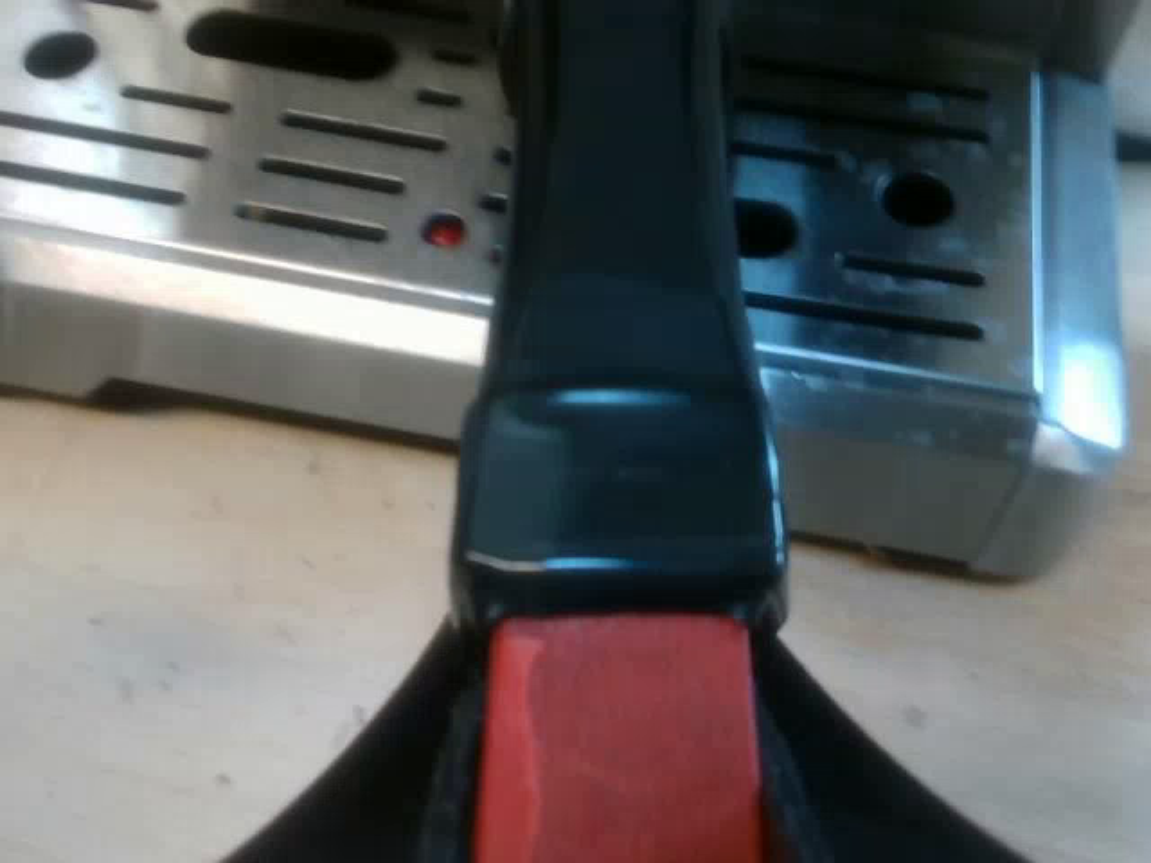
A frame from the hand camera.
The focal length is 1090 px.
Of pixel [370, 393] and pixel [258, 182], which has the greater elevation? Pixel [258, 182] is higher.
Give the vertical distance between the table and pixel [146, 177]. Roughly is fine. Its height is 57mm.
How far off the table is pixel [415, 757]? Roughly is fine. It's 178mm up.
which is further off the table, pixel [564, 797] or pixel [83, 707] It's pixel [564, 797].
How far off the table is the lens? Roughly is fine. The camera is at 257mm.
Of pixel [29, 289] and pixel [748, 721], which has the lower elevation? It's pixel [29, 289].
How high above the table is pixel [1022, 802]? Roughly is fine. Its height is 0mm.
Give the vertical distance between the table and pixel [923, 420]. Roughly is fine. Its height is 54mm.
